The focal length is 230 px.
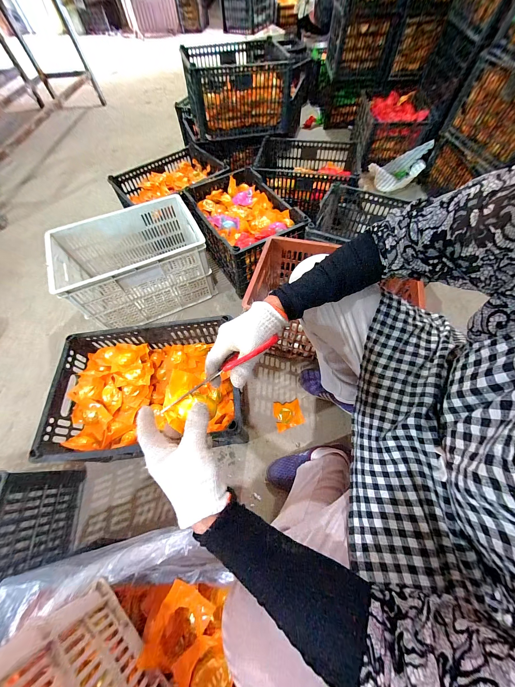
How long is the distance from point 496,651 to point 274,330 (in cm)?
31.2

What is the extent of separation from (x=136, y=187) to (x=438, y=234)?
1249 mm

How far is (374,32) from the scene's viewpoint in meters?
1.17

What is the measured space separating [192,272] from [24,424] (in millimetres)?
737

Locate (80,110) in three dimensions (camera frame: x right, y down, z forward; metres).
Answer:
(-1.398, -1.842, 1.778)

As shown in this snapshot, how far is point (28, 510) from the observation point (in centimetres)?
49.5

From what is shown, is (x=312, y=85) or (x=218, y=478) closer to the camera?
(x=218, y=478)

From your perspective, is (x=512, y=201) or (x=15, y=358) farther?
(x=15, y=358)

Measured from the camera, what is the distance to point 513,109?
2.544 feet

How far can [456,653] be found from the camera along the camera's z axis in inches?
6.41

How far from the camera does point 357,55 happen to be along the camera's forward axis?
1222mm

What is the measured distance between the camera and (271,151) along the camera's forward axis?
1.08 meters

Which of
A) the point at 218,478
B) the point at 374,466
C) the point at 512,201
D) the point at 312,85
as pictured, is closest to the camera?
the point at 512,201

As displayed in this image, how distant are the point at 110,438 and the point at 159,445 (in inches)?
15.16

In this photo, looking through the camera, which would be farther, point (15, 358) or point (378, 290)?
point (15, 358)

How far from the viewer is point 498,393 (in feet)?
0.74

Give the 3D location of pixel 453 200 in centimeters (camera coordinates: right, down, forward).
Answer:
(21.0, -15.3, 24.2)

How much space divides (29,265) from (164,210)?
789 mm

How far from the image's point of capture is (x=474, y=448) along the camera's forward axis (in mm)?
218

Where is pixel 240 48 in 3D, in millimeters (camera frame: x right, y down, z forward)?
(-82, -1411, 1077)

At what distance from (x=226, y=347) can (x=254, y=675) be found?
34.2 centimetres

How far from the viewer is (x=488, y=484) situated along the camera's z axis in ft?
0.59

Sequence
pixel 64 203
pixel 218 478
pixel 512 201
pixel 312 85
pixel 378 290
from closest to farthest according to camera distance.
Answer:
pixel 512 201
pixel 378 290
pixel 218 478
pixel 64 203
pixel 312 85
